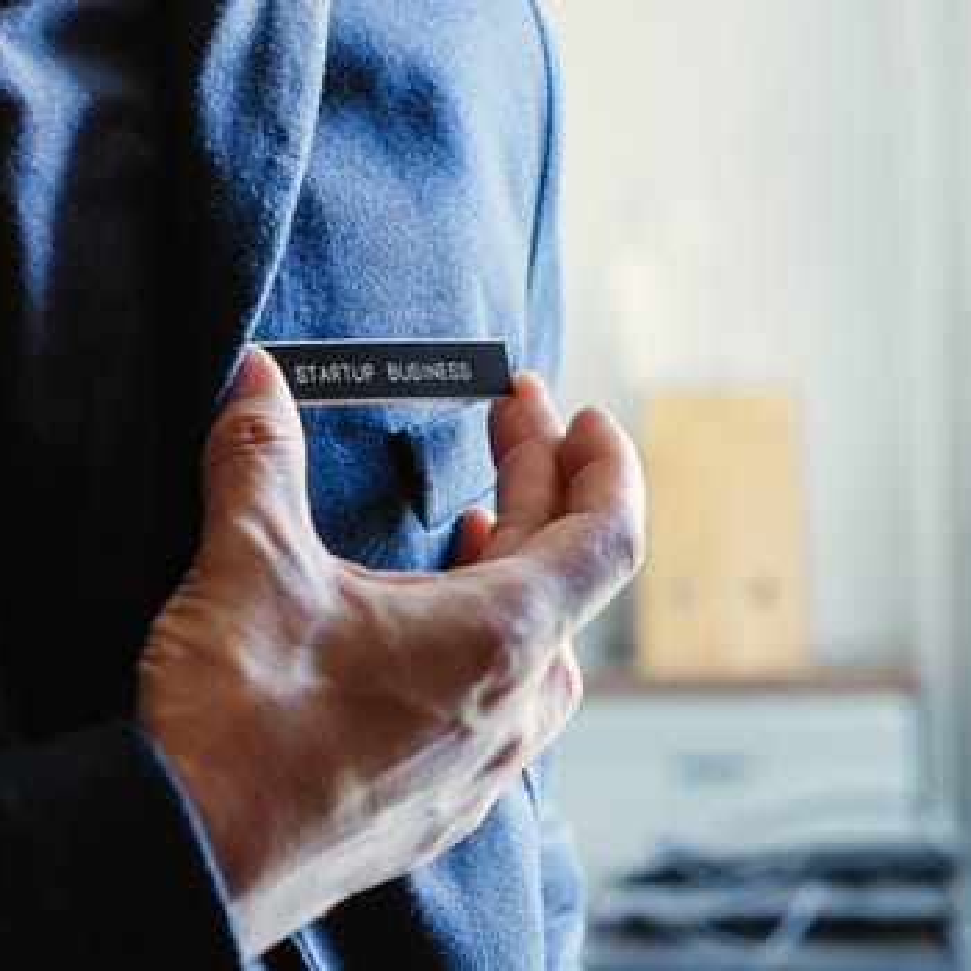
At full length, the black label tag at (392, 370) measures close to 0.054 m.
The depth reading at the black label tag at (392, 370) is 0.689 m.
